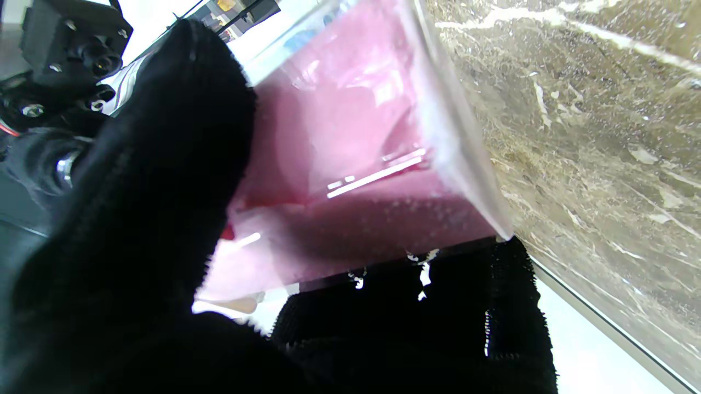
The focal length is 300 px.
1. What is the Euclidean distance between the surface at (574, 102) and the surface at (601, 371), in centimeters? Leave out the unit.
46.1
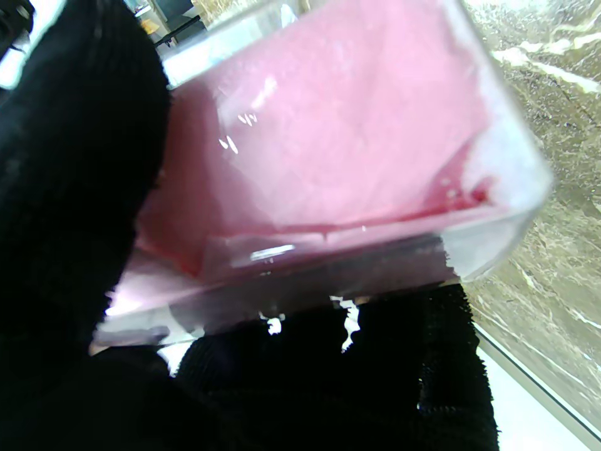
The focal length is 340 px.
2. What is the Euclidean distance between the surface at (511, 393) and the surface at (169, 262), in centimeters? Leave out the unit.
60.2
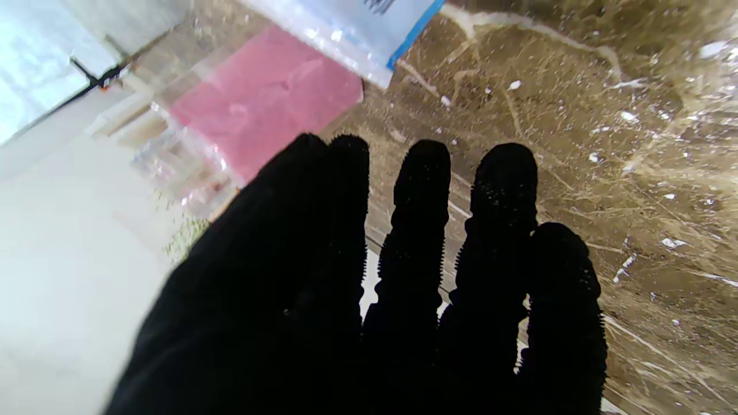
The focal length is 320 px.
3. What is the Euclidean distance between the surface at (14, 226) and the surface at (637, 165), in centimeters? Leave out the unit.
111.8
